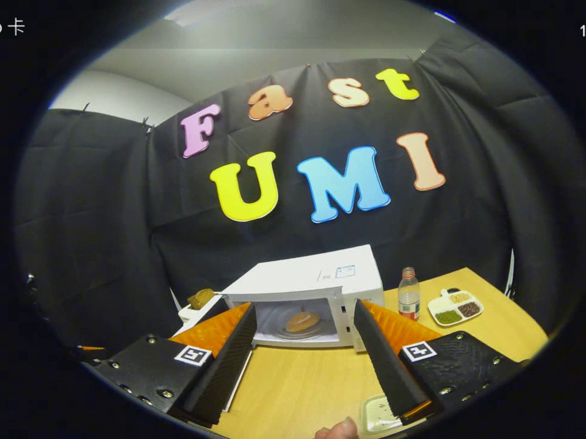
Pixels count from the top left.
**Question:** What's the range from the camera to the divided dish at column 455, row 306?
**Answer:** around 0.354 metres

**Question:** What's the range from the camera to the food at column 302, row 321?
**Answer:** around 0.510 metres

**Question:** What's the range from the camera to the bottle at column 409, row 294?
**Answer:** around 0.373 metres

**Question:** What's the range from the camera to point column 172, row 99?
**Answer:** around 1.642 metres

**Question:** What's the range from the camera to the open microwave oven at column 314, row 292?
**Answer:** around 0.375 metres

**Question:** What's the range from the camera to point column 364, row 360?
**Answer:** around 0.330 metres

